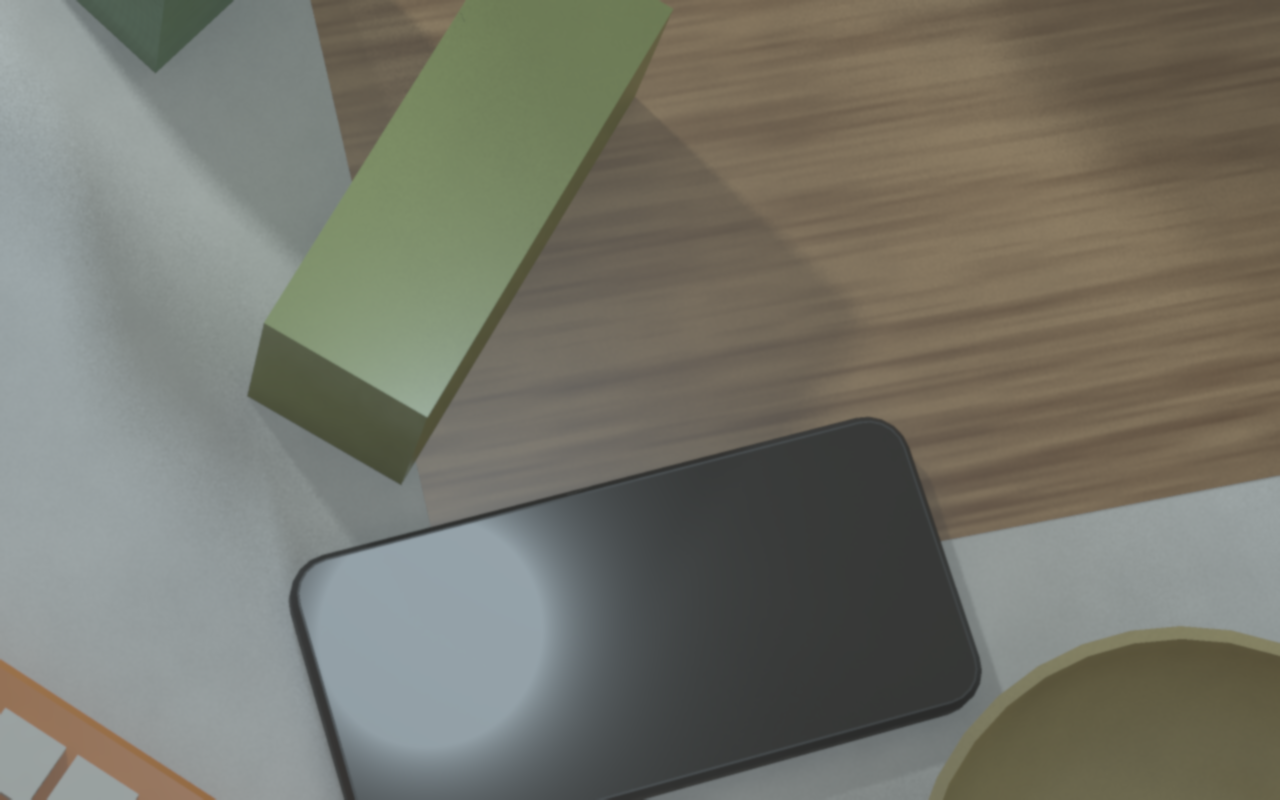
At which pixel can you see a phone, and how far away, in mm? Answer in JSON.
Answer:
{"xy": [641, 628], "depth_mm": 890}

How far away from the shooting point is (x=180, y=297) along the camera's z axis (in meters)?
0.90

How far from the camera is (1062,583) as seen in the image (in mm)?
919

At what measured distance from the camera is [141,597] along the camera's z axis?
88.1 centimetres

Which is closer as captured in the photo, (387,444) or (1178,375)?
(387,444)

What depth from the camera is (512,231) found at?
0.86m

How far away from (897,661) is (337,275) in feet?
0.52

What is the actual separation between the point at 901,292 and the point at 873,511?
0.194ft

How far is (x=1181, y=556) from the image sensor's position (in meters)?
0.93

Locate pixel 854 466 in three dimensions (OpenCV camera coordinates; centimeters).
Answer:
(5.0, 1.6, 91.0)

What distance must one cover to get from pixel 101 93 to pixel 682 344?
150 millimetres

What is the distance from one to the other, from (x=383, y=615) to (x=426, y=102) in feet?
0.38

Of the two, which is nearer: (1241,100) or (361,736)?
(361,736)

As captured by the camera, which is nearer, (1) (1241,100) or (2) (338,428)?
(2) (338,428)

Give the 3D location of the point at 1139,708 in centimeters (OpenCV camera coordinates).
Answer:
(11.5, 7.1, 89.5)

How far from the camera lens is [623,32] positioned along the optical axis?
2.897 ft

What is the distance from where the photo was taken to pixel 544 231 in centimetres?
88.5

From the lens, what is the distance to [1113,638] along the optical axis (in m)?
0.87
